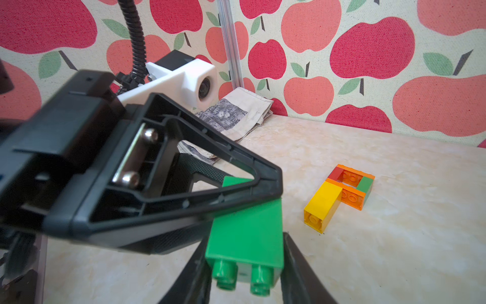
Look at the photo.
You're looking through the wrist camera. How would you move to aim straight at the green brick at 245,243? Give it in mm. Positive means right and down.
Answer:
+0, -11
